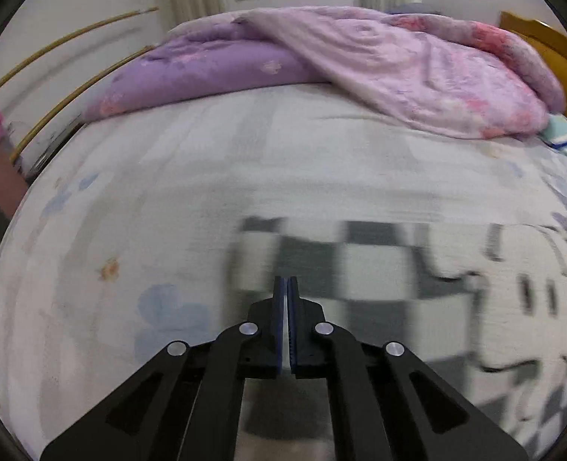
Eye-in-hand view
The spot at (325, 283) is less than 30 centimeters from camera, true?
Yes
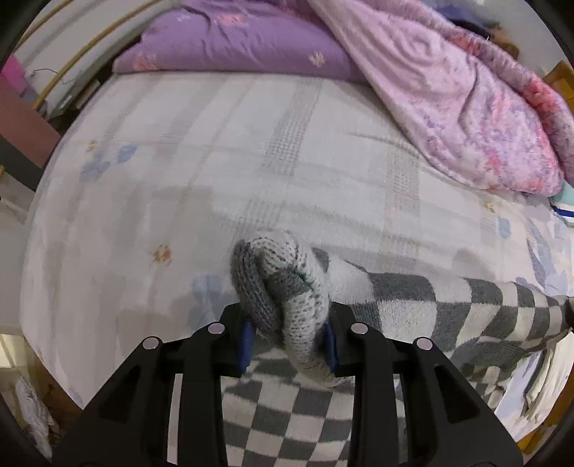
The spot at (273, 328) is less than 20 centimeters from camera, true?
Yes
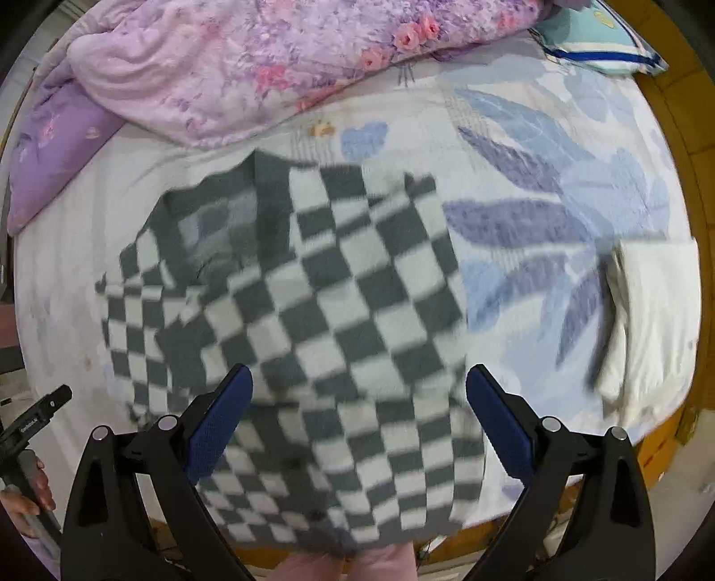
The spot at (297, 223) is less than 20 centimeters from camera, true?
No
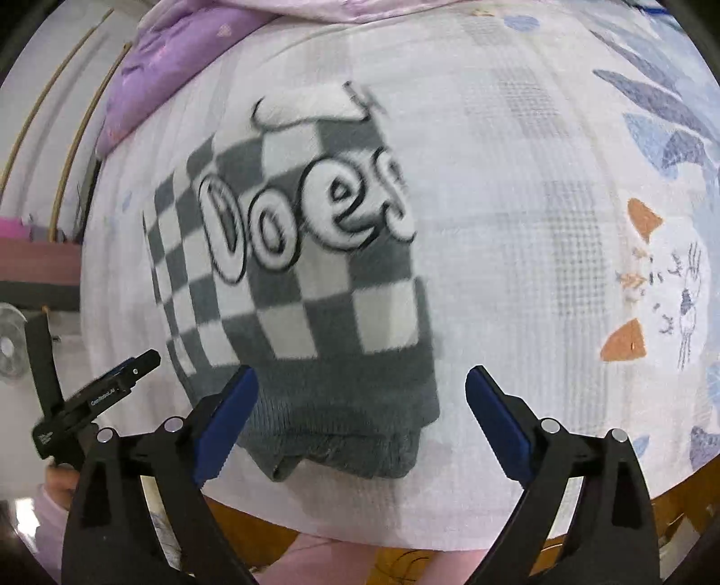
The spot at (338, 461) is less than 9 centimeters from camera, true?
No
